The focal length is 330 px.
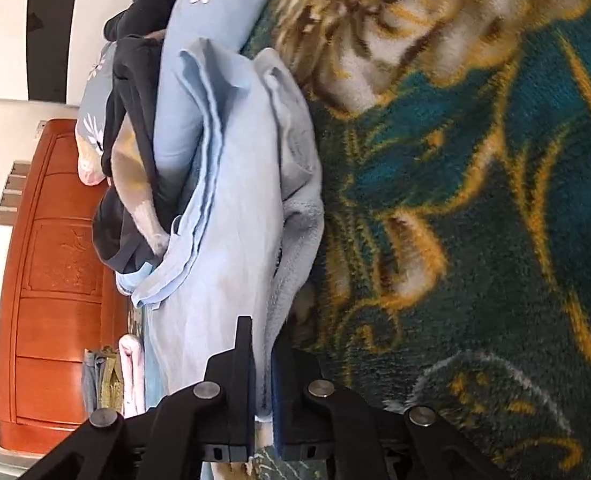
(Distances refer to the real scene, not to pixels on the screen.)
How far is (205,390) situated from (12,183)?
6.524 feet

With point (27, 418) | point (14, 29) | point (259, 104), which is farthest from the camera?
point (14, 29)

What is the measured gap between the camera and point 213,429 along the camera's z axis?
0.070 metres

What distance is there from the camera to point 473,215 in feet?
0.266

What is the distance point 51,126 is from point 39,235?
28.80 inches

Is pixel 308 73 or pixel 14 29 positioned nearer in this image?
pixel 308 73

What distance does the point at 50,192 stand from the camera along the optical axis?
1.283m

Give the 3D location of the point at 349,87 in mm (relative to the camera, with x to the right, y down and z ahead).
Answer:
(25, -68, 135)

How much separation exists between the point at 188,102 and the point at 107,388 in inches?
29.33

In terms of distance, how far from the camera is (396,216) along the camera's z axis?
0.108 meters

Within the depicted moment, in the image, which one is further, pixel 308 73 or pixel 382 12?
pixel 308 73

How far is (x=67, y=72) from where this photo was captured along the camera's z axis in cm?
144.5

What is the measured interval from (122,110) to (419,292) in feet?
1.731

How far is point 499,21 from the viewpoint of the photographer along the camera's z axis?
69 millimetres

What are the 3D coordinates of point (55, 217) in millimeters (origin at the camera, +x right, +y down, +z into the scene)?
(-1117, -110, 1247)

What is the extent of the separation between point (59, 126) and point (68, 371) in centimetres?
135.1

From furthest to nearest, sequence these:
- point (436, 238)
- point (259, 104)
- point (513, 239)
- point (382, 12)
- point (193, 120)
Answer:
point (193, 120) → point (259, 104) → point (382, 12) → point (436, 238) → point (513, 239)

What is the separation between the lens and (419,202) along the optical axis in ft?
0.326

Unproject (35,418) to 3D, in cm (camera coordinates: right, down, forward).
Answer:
(-100.9, 72.7, 85.7)

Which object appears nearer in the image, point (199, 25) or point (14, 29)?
point (199, 25)

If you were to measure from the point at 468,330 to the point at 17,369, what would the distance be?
152.0 centimetres

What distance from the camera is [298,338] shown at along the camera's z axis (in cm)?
15.2

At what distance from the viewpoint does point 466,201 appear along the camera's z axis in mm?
84
